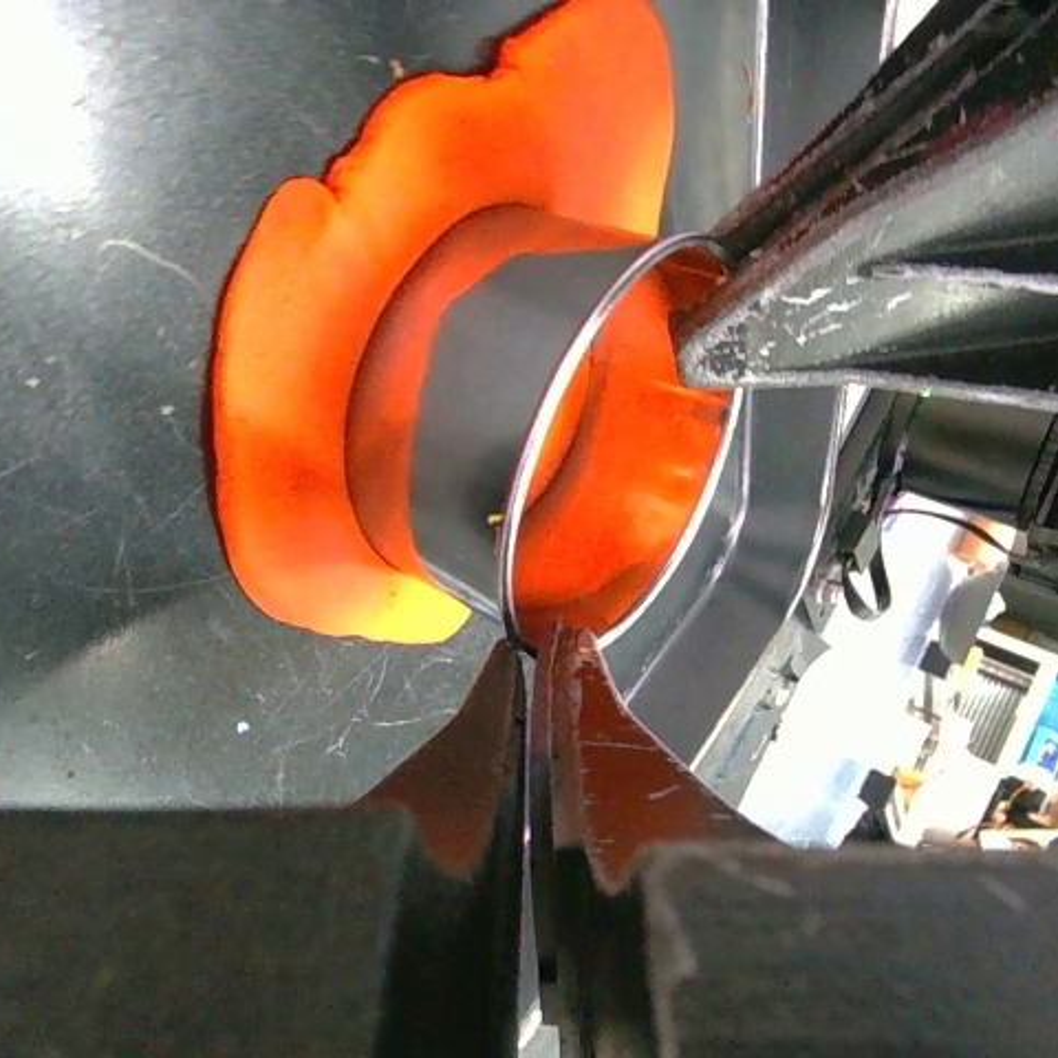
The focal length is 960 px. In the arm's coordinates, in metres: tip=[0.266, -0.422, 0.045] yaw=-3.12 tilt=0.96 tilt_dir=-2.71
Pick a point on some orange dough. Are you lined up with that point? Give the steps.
Orange dough: pixel (298, 441)
Where the gripper would land if lowered vertically: (399, 584)
Error right in the image ≈ -0.019 m
Error up in the image ≈ 0.035 m
Image right, in the arm's axes = (cos(yaw), sin(yaw)) = (cos(-3.12), sin(-3.12)) = (-1.000, -0.022)
Image up, in the arm's axes = (-sin(yaw), cos(yaw)) = (0.022, -1.000)
Move = error right × image right + error up × image up = -0.019 × (-1.000, -0.022) + 0.035 × (0.022, -1.000) = (0.020, -0.035) m
Target = tip + move = (0.266, -0.422) + (0.020, -0.035) = (0.286, -0.457) m
Distance to move = √(0.020² + (-0.035)²) = 0.040 m
Lined up (within 0.02 m)? 0.040 ≥ 0.02, so no
